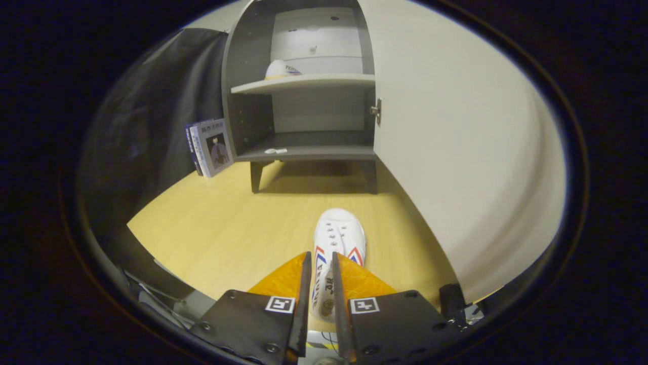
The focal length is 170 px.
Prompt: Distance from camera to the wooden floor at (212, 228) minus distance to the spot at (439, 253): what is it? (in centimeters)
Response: Depth-wise, the wooden floor at (212, 228) exceeds the spot at (439, 253) by 6.0 cm.

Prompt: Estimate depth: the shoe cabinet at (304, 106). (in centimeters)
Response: The shoe cabinet at (304, 106) lies at roughly 55.3 cm from the camera.

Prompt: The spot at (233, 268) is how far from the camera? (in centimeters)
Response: The depth of the spot at (233, 268) is 22.8 cm.

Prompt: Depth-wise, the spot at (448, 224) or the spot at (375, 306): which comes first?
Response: From the camera's viewpoint, the closer of the spot at (448, 224) and the spot at (375, 306) is the spot at (375, 306).

